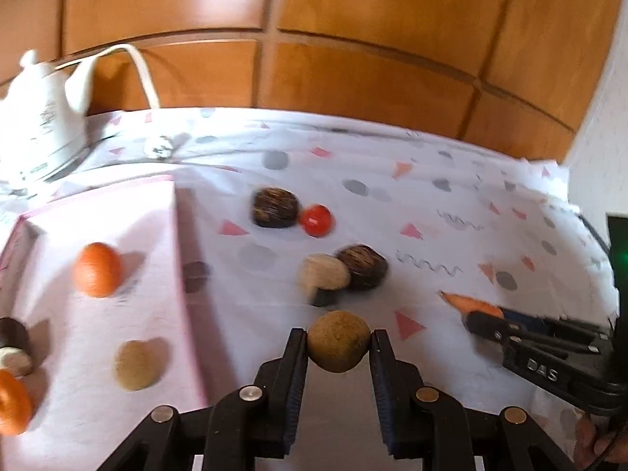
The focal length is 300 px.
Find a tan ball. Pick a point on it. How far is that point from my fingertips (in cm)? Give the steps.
Where the fingertips would meet: at (335, 336), depth ≈ 13.1 cm
Tan ball: at (339, 342), depth ≈ 10.8 cm
Forward = object depth - fingertip depth = 10.8 - 13.1 = -2.3 cm
Right of the fingertips ≈ 0.1 cm
Down from the fingertips ≈ -0.4 cm
Distance = sqrt(forward^2 + right^2 + down^2) = sqrt((-2.3)^2 + 0.1^2 + (-0.4)^2) = 2.3 cm
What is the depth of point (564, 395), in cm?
10.3
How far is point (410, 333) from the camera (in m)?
0.209
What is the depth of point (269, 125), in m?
0.410
